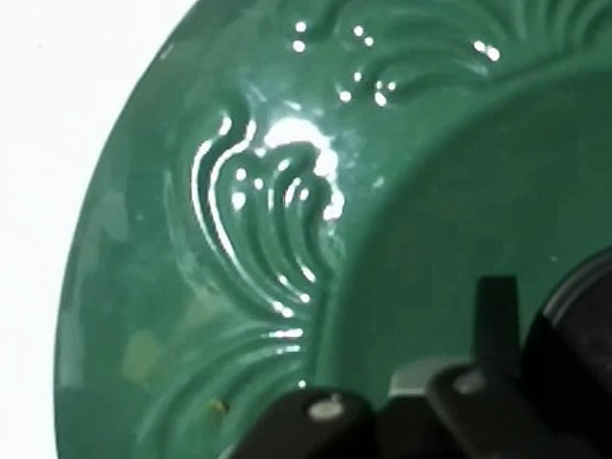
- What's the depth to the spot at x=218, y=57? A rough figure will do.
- roughly 20 centimetres
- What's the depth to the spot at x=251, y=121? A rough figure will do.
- roughly 19 centimetres
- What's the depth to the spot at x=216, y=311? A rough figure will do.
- roughly 19 centimetres
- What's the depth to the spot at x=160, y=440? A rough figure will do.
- roughly 19 centimetres
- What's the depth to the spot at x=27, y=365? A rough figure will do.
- roughly 25 centimetres
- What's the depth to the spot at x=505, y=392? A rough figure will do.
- roughly 12 centimetres
